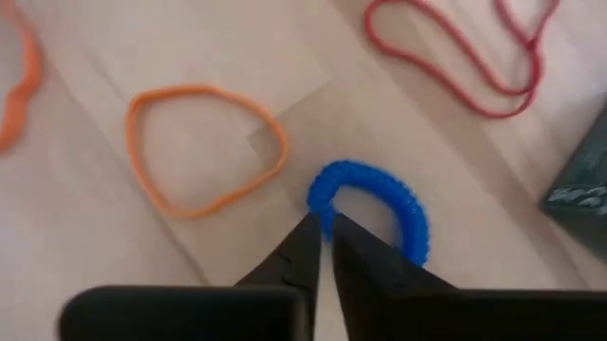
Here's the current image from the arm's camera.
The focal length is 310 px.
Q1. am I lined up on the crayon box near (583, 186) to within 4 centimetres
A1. No

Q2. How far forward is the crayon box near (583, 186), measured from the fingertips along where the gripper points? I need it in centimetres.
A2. 2.4 centimetres

